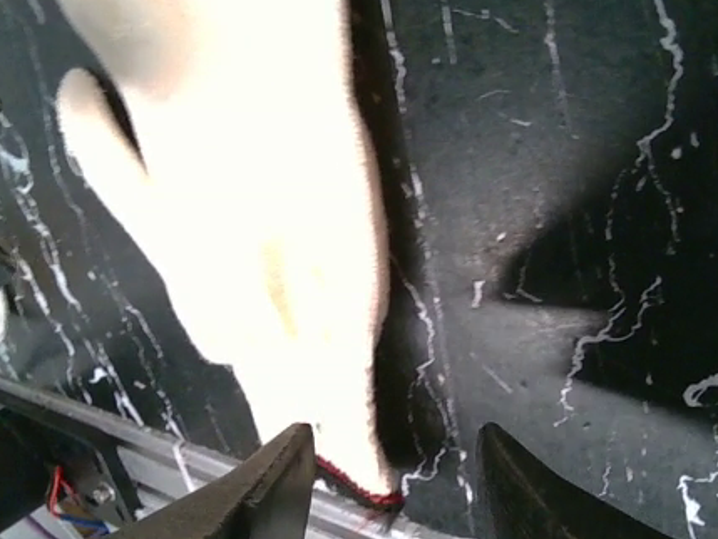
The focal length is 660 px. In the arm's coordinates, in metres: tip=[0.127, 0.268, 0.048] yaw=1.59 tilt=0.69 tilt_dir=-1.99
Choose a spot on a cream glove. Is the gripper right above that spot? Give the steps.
Cream glove: at (250, 203)
Spot straight below the gripper: (480, 367)
Gap right in the image ≈ -0.068 m
Gap up in the image ≈ 0.033 m
Image right, in the arm's axes = (cos(yaw), sin(yaw)) = (cos(1.59), sin(1.59)) = (-0.019, 1.000)
Image up, in the arm's axes = (-sin(yaw), cos(yaw)) = (-1.000, -0.019)
Move = gap right · image right + gap up · image up = -0.068 · (-0.019, 1.000) + 0.033 · (-1.000, -0.019) = (-0.032, -0.069) m
Goal = tip + move = (0.127, 0.268) + (-0.032, -0.069) = (0.095, 0.199) m
Distance to move = √((-0.032)² + (-0.069)²) = 0.076 m
Lined up (within 0.02 m)? 0.076 ≥ 0.02, so no
